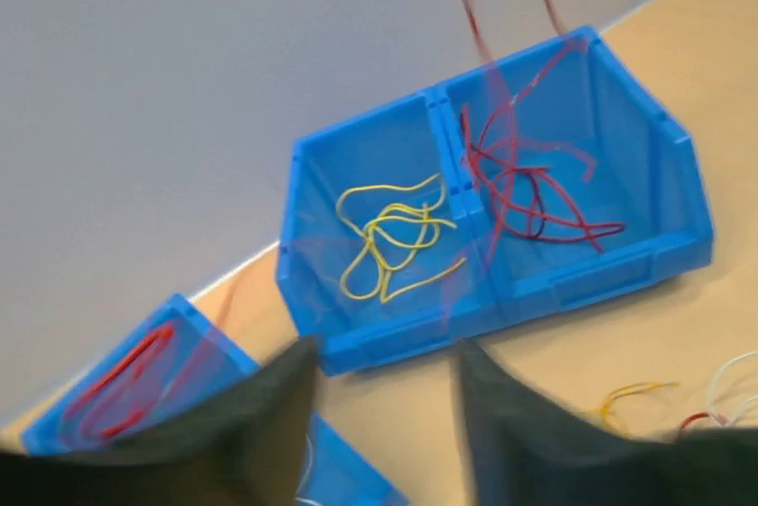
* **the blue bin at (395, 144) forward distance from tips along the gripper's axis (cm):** 35.3
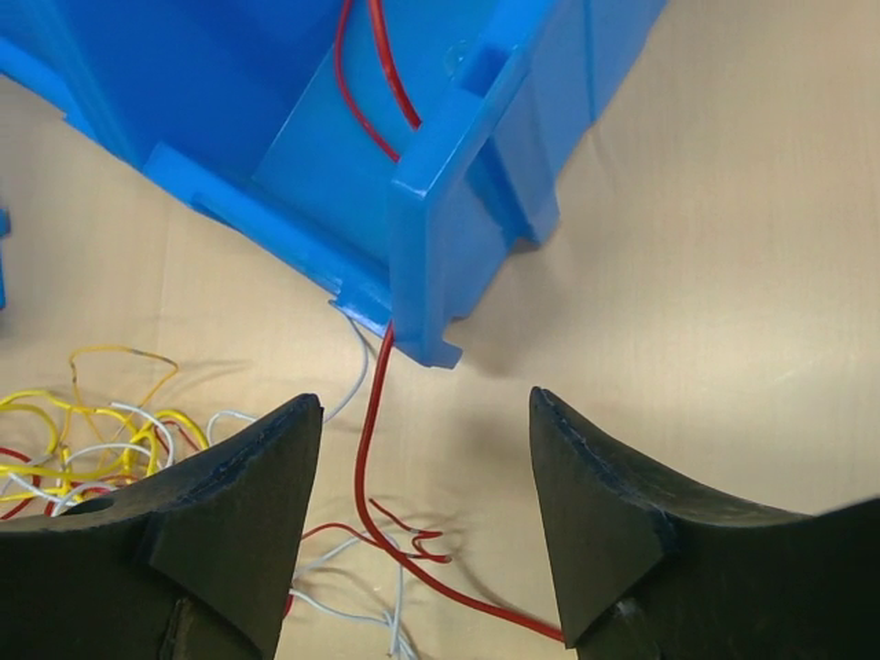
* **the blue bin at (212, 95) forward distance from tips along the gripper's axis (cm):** 13.3
